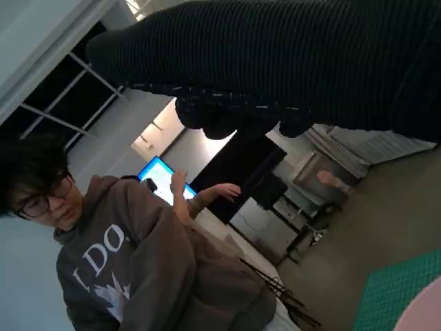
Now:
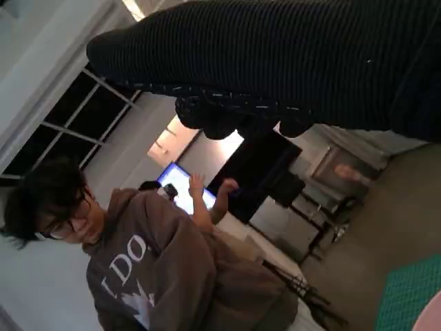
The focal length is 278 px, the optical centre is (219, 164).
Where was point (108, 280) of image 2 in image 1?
[80, 270]
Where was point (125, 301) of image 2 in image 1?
[97, 293]
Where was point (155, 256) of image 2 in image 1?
[133, 247]
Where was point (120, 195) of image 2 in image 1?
[100, 182]
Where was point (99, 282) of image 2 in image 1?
[70, 272]
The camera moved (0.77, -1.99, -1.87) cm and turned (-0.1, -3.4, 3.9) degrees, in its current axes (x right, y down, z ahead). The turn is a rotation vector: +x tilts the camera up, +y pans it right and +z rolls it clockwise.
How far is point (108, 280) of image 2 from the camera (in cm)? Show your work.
In image 1: (80, 270)
Lens distortion: small
With the camera's turn undone = (80, 270) rotated by (0.1, 3.4, -3.9) degrees = (107, 275)
Disparity in y = 275 − 280 = -5 px, too small to triangulate
Depth by eye ≈ 74.9 cm
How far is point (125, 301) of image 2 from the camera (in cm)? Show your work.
In image 1: (97, 293)
Lens distortion: small
With the camera's turn undone = (97, 293) rotated by (0.1, 3.4, -3.9) degrees = (125, 297)
Disparity in y = 297 − 301 = -4 px, too small to triangulate
Depth by eye ≈ 73.5 cm
